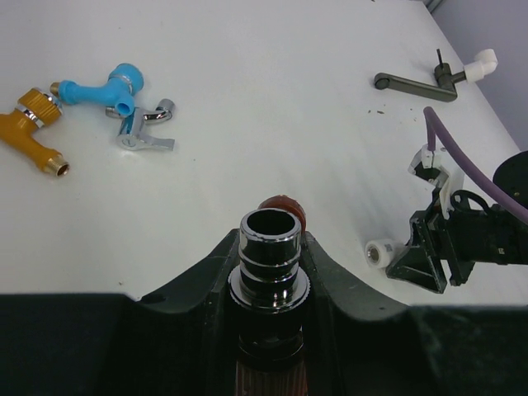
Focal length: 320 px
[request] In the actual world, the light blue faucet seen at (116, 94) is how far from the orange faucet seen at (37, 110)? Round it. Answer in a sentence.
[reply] The orange faucet seen at (37, 110) lies at a distance from the light blue faucet seen at (116, 94) of about 3in.
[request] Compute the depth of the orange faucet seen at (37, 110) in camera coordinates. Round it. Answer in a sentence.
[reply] In camera coordinates, the orange faucet seen at (37, 110) has a depth of 14in.
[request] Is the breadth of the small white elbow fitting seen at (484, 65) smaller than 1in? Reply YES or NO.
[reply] NO
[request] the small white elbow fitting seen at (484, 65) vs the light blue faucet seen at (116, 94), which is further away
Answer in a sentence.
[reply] When the small white elbow fitting seen at (484, 65) and the light blue faucet seen at (116, 94) are compared by camera distance, the farther is the small white elbow fitting.
